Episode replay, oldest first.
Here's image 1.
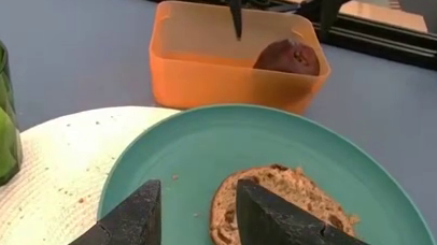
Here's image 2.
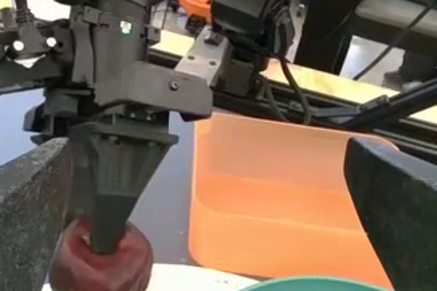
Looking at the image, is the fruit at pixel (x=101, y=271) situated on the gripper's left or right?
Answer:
Left.
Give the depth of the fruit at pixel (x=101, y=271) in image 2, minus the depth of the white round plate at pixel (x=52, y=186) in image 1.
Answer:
-6.4 centimeters.
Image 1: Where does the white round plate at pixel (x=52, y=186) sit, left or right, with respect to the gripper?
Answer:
Left.
